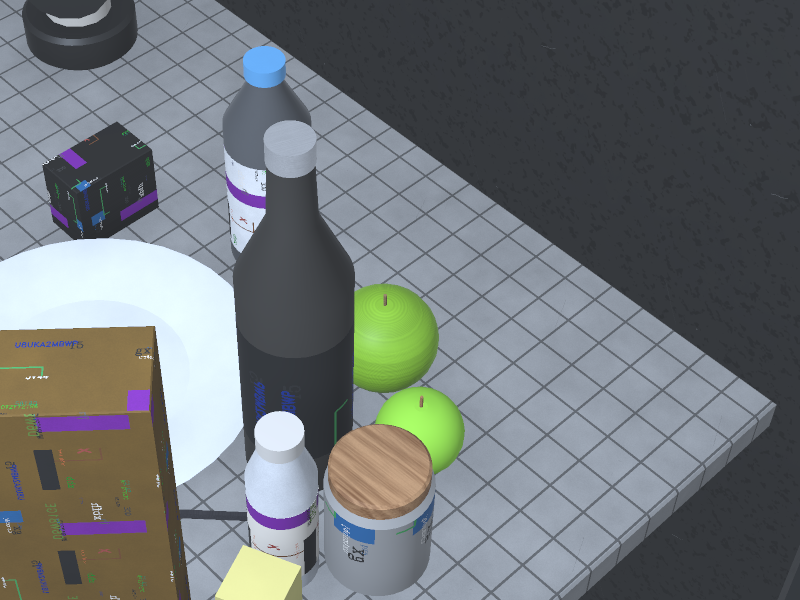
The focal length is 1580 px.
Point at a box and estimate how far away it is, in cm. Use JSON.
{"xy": [101, 184], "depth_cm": 120.9}
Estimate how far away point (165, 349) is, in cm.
117.5
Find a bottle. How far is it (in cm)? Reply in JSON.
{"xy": [295, 304], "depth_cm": 95.4}
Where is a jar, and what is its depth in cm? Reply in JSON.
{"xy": [378, 509], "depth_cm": 96.9}
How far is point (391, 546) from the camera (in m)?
1.00
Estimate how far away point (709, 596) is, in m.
1.63
